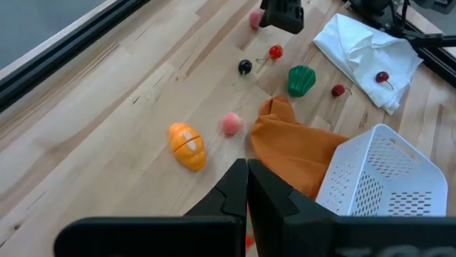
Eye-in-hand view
Please report the offset of the green pepper from the fingertips as a signed x, y, z triple in cm along the camera axes x right, y up, z backward.

(11.6, 11.6, -29.1)

